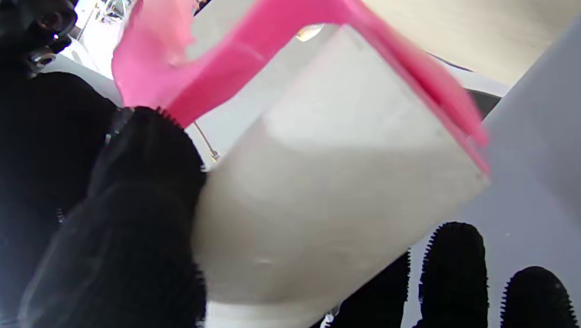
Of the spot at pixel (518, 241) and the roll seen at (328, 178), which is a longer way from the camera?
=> The spot at pixel (518, 241).
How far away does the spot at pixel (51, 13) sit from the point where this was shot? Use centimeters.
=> About 15.1 cm.
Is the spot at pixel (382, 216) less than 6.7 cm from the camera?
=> No.
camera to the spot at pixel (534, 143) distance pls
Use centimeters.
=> About 22.5 cm.
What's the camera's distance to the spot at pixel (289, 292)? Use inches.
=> About 3.8 in.
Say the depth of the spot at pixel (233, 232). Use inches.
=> About 3.7 in.
